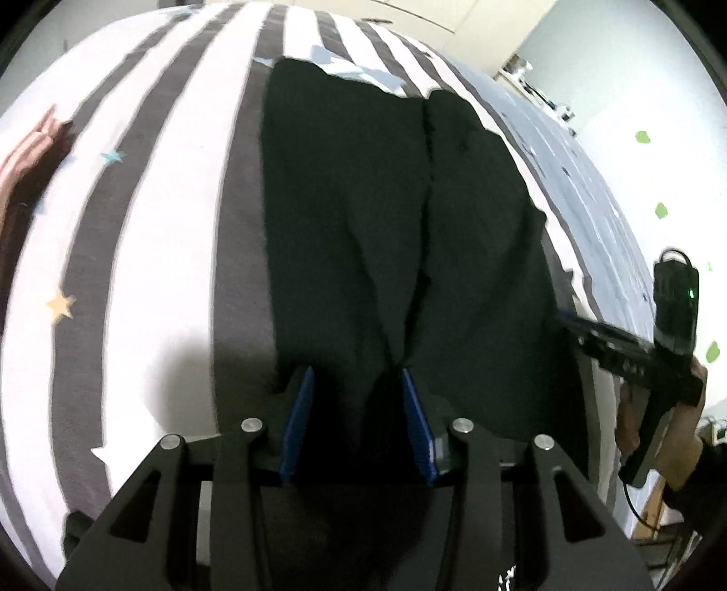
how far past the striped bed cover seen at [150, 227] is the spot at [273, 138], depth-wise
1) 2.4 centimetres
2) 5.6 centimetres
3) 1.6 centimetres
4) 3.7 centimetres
2) 5.6 centimetres
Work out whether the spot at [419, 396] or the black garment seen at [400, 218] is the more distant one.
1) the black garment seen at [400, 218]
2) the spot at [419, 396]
1) the black garment seen at [400, 218]
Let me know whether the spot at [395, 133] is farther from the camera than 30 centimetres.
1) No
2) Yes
1) No
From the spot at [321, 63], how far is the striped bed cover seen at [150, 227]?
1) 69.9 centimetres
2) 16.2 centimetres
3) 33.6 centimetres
3) 33.6 centimetres
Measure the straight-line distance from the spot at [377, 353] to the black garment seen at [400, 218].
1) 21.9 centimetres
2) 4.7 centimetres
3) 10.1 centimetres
3) 10.1 centimetres
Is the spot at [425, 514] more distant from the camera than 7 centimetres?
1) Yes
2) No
1) Yes
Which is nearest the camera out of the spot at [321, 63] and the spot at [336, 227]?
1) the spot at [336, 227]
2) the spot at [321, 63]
1) the spot at [336, 227]
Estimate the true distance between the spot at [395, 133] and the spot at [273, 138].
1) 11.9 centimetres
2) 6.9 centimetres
1) 11.9 centimetres
